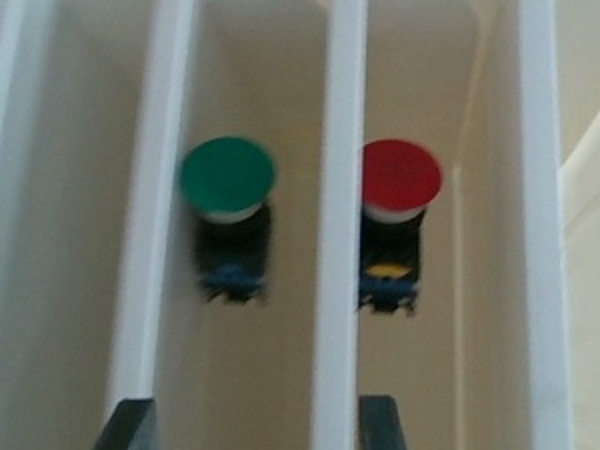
<question>Locate a green-capped button with one point.</question>
<answer><229, 173></answer>
<question>If I'm looking through this camera, how far away is the red-capped button?</question>
<answer>30.1 centimeters</answer>
